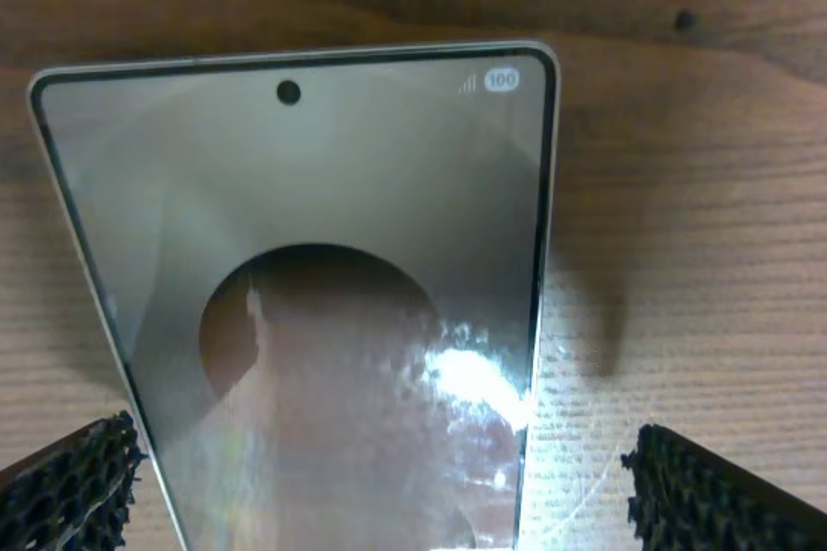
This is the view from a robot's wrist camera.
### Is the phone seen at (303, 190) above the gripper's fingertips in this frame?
yes

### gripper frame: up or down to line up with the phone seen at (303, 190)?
up

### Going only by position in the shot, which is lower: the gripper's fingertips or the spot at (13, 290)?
the gripper's fingertips

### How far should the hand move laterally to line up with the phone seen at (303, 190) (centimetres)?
1.3 cm left

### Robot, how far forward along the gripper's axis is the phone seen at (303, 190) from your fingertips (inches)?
0.3 in

